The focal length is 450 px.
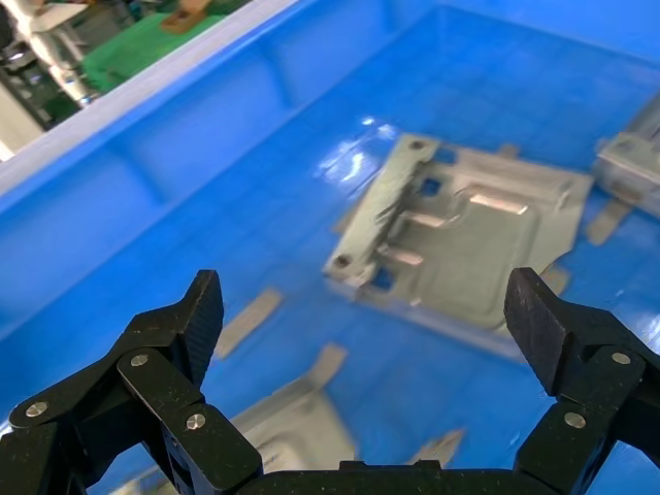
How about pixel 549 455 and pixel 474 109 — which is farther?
pixel 474 109

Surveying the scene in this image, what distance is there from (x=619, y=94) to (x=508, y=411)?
0.805ft

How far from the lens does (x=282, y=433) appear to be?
0.721 ft

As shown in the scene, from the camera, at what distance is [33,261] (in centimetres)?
27.9

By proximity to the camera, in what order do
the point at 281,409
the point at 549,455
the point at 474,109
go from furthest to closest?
the point at 474,109 > the point at 281,409 > the point at 549,455

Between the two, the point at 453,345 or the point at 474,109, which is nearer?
the point at 453,345

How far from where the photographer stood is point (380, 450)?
209 millimetres

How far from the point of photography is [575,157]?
0.29 m

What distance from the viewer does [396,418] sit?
216 millimetres

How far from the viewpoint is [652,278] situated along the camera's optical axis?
0.765 feet

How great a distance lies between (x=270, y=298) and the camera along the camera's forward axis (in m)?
0.27

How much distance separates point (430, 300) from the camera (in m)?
0.25

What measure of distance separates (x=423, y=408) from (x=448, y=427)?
0.01m

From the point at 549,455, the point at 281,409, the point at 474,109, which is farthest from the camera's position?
the point at 474,109

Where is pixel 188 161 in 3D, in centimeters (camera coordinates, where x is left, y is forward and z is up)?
(10.2, 32.3, 6.2)

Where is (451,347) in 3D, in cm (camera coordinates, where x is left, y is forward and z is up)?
(-6.3, 23.3, -5.2)

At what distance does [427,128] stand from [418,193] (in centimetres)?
6.9

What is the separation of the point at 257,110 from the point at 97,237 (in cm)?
14.7

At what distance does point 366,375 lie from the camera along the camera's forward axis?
23.1cm

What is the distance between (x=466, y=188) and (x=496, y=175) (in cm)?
2.0

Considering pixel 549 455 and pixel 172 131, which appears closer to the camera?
pixel 549 455

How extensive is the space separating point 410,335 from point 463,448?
61mm

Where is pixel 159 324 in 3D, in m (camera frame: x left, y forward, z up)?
(0.047, 0.123, -0.021)
